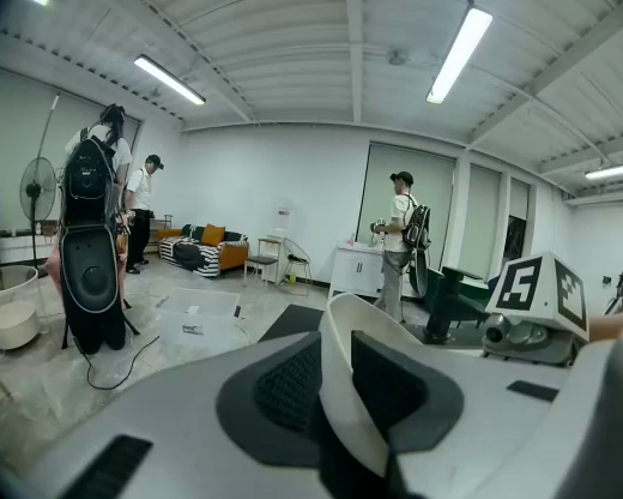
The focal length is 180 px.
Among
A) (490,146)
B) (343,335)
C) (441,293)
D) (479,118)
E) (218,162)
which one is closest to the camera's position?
(343,335)

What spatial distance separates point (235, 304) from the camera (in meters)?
1.464

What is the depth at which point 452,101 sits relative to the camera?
150.3cm

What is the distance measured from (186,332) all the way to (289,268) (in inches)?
74.57

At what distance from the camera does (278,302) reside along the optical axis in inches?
86.08

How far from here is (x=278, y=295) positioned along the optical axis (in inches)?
93.75

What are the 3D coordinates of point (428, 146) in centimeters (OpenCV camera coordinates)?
(191.8, -173.1, 239.3)

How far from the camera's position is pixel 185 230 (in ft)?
11.281

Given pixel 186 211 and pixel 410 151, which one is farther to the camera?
pixel 186 211

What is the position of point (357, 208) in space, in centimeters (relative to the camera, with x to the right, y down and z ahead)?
(72.4, -65.8, 274.8)

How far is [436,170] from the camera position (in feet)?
8.143

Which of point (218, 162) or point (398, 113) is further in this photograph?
point (218, 162)

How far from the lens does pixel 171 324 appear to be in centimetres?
114.2

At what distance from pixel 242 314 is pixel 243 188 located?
230.4cm

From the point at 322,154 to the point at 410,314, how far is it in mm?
2832

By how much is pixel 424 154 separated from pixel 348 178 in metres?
1.435

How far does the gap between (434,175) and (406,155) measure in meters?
0.590

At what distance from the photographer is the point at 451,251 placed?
2416mm

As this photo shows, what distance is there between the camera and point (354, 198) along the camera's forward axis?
275.0 cm

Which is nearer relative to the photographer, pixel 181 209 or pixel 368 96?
pixel 368 96

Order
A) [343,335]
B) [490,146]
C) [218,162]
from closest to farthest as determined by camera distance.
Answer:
[343,335] < [490,146] < [218,162]

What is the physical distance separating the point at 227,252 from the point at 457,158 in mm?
4139

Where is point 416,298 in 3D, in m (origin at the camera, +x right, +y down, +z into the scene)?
(1.661, 0.797, 2.558)
